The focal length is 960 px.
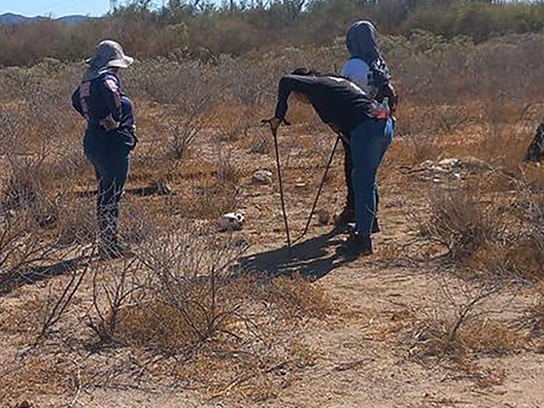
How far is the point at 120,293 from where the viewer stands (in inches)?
224

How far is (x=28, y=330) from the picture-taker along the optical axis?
18.9 feet

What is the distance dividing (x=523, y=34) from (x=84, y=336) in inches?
1105

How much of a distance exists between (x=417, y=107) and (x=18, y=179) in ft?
32.2

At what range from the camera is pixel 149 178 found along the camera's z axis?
1145 cm

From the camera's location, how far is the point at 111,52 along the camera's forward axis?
24.0 ft

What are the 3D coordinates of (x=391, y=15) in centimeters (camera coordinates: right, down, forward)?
(484, -762, 3869)

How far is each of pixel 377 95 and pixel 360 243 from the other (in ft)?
3.81

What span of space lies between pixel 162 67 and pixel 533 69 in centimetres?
917

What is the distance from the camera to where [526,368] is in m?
5.09

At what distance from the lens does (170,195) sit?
9969mm

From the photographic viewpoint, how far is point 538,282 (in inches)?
254

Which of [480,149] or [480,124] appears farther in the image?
[480,124]

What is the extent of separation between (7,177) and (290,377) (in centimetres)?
603

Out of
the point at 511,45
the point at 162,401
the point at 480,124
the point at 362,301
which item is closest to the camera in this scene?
the point at 162,401

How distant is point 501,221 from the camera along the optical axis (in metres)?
7.40

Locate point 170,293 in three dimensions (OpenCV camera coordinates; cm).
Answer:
(-58, 52, 549)

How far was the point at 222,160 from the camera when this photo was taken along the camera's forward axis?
11403 millimetres

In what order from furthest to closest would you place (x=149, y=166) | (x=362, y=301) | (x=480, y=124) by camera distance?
(x=480, y=124) > (x=149, y=166) > (x=362, y=301)

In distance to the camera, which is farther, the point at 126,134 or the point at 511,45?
the point at 511,45

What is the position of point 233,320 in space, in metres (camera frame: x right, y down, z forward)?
(-0.23, 0.70, 5.74)

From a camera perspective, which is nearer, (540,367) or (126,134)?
(540,367)

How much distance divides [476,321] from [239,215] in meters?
3.51
